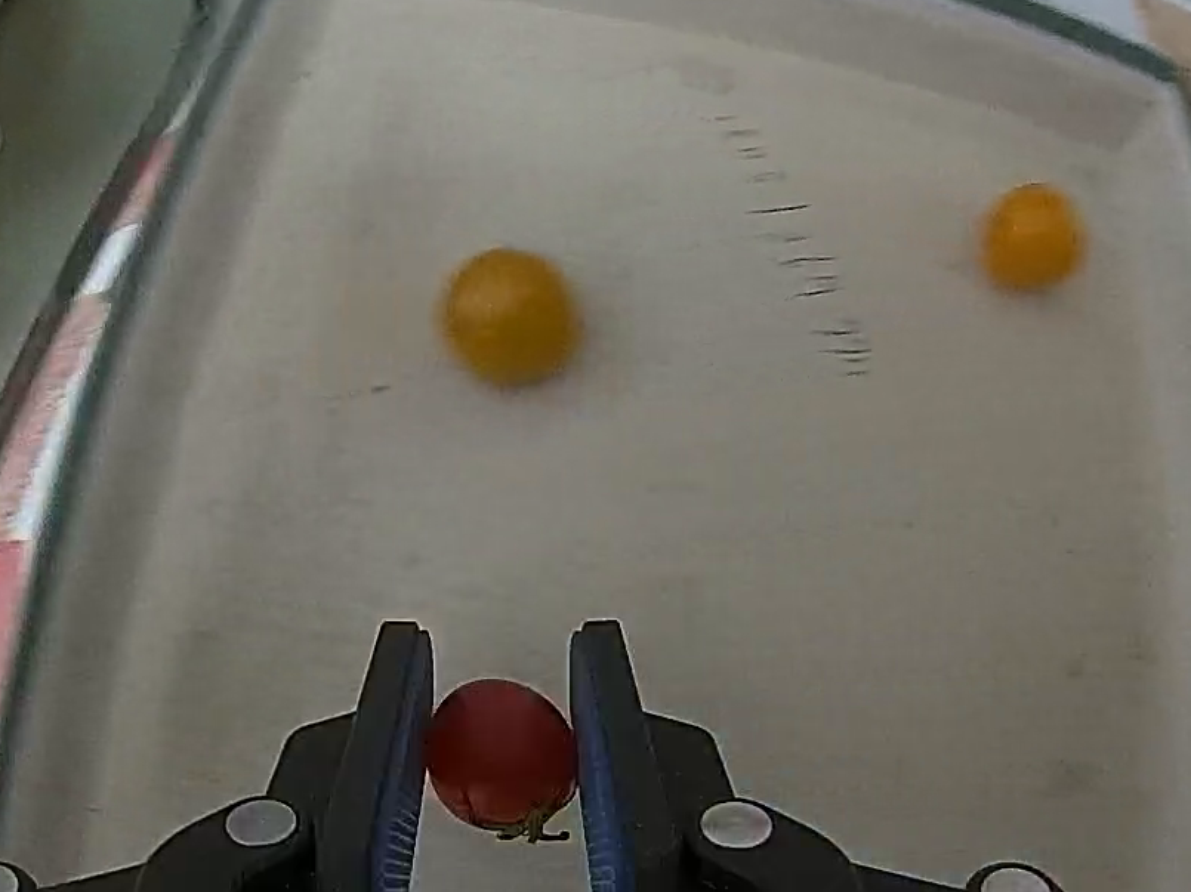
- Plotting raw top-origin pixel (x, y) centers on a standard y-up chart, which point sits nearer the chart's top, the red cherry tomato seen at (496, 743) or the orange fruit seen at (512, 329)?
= the red cherry tomato
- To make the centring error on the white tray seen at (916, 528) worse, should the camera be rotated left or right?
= left
